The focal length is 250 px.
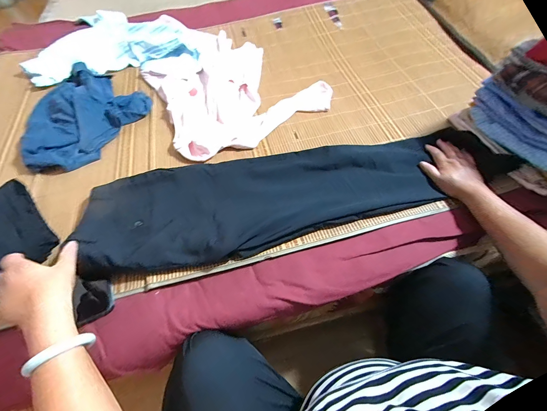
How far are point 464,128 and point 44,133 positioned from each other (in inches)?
42.33

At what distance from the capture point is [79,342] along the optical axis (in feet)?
1.099

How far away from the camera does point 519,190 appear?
51.5 centimetres

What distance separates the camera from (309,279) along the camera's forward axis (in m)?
0.475

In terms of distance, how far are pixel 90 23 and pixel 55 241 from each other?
1.002 metres

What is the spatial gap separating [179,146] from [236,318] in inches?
17.33

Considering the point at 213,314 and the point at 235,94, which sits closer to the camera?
the point at 213,314

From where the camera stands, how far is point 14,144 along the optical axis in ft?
2.244

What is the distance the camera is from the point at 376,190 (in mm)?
558

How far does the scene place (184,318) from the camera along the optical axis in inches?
17.78

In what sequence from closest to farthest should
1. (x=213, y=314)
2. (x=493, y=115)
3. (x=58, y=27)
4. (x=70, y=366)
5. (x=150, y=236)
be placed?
1. (x=70, y=366)
2. (x=213, y=314)
3. (x=150, y=236)
4. (x=493, y=115)
5. (x=58, y=27)

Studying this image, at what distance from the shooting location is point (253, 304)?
458 millimetres

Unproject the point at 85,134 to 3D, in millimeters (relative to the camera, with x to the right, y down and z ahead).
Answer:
(-503, -188, 672)

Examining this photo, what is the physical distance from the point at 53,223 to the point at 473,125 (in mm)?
987

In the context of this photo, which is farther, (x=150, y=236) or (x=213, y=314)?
(x=150, y=236)

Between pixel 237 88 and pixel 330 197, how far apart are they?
1.570 feet

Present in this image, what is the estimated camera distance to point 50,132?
0.664 metres

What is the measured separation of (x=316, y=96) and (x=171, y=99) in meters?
0.435

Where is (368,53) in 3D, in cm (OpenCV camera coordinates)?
(31.9, -51.0, 84.3)

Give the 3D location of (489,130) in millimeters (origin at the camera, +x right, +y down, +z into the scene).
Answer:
(480, -166, 557)

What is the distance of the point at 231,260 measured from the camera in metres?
0.493

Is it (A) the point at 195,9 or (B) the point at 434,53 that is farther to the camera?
(A) the point at 195,9

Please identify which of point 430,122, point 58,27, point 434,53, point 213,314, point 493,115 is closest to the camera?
point 213,314
